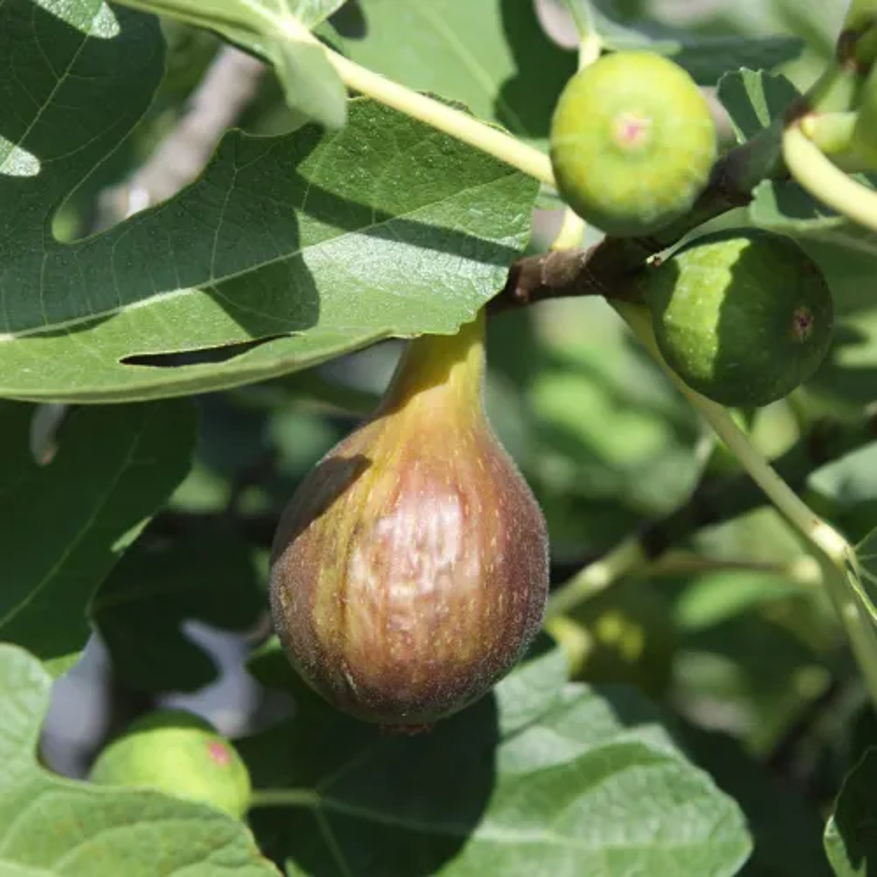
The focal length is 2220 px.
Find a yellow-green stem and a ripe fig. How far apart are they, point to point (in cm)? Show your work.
Yellow-green stem: at (432, 111), depth ≈ 37.0 cm
Ripe fig: at (411, 551), depth ≈ 38.2 cm
Offset across the image ≈ 7.4 cm
Depth offset = 38.2 - 37.0 = 1.2 cm
Total distance = √(offset across the image² + depth offset²) = √(7.4² + 1.2²) = 7.5 cm
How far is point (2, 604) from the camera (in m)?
0.432
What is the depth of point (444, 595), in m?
0.381
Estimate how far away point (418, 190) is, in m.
0.396
